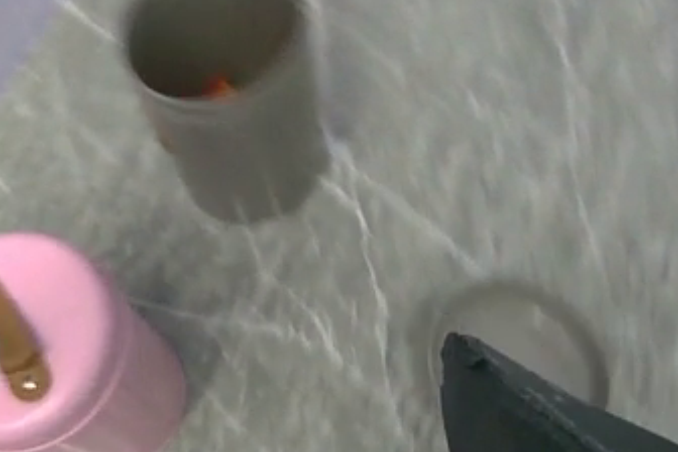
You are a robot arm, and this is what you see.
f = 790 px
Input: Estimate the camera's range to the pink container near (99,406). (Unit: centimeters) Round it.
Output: 38 cm
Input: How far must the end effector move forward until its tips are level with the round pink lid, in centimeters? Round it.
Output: 15 cm
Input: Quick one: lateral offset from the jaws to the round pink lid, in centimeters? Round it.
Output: left: 9 cm
